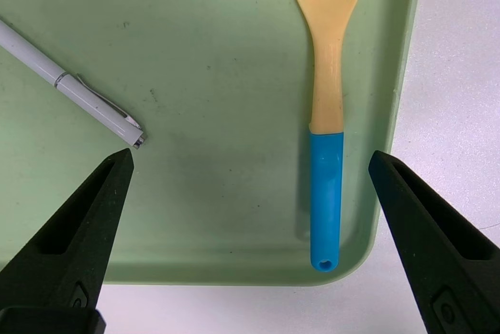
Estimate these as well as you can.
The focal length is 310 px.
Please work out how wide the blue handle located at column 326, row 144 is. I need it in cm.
~1.4 cm
